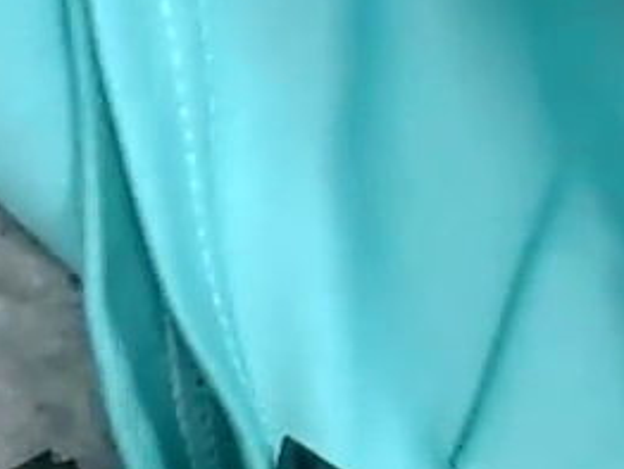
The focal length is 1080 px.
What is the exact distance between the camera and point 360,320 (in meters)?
0.141

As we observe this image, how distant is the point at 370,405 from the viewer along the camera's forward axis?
14.4 centimetres

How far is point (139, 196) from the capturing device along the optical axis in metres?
0.118

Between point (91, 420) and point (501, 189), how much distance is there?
60mm

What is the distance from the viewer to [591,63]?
0.454 ft

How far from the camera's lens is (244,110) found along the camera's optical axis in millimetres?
128

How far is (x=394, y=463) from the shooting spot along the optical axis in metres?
0.148

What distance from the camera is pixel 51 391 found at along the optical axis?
130 millimetres

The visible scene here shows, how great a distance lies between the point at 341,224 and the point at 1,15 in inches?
1.96

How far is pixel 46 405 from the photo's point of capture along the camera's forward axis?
131mm

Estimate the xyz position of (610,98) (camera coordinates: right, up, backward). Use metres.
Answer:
(0.035, 0.016, -0.140)

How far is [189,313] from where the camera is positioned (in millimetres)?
123

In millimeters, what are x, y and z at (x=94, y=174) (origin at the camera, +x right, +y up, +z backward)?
(-23, 7, -116)

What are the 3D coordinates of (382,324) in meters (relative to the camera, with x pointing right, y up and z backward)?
(0.009, -0.012, -0.143)

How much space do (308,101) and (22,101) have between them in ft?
0.116
